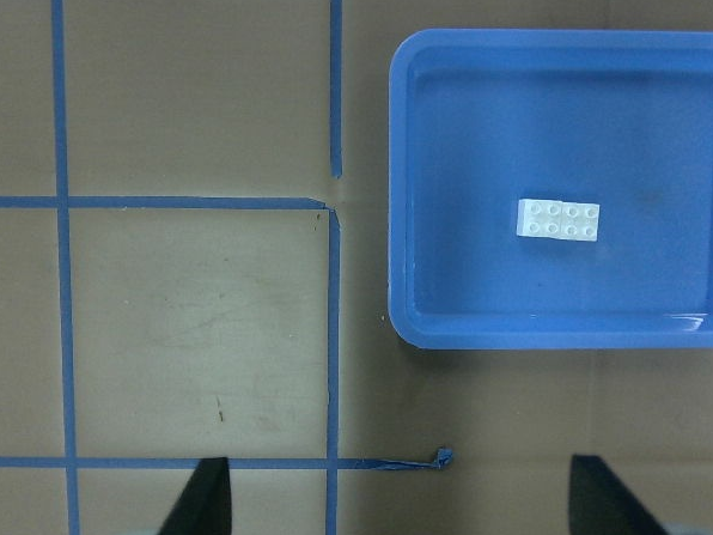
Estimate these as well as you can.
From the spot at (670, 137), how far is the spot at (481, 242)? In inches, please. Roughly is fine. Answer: 8 inches
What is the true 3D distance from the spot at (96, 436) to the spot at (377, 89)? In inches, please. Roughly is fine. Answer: 16 inches
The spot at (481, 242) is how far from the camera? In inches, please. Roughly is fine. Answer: 20 inches
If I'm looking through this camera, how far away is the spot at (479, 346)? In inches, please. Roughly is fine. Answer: 19 inches
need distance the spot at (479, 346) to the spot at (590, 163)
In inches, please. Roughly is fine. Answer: 8 inches
